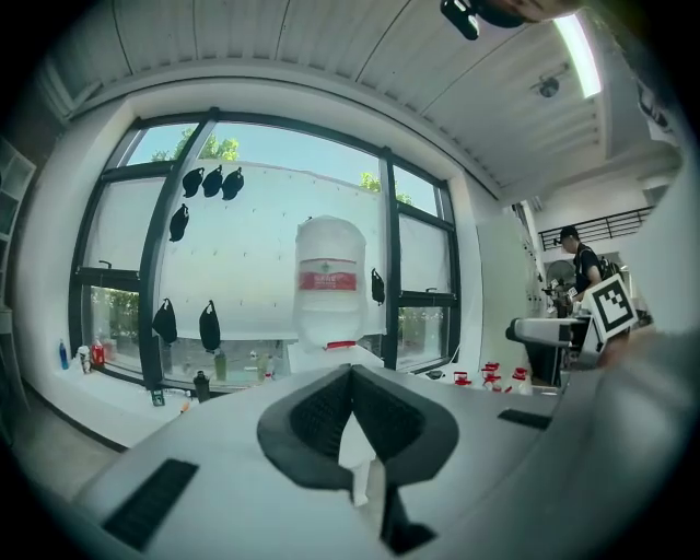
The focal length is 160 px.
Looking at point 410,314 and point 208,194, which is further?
point 410,314

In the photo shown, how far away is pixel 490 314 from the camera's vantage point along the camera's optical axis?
130.2 cm

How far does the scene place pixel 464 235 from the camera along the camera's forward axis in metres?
1.606

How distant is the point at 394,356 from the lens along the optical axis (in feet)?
4.054

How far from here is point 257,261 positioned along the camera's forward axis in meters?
1.021

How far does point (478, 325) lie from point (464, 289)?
1.346ft

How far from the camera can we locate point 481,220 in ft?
5.217

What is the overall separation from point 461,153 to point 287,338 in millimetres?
2660

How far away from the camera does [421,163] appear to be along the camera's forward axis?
1625 millimetres

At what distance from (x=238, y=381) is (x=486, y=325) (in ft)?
7.042

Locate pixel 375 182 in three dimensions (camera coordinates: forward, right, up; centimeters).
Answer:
(149.2, 26.9, 99.0)

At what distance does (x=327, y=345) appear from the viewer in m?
0.520

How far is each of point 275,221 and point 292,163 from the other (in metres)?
0.585

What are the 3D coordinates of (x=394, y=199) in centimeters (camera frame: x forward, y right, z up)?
(140.0, 41.8, 75.2)

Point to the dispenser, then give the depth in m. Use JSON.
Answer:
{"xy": [327, 294], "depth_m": 0.520}

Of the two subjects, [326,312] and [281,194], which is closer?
[326,312]

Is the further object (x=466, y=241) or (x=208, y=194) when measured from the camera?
(x=466, y=241)

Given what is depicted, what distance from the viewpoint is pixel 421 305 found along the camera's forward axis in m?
1.405
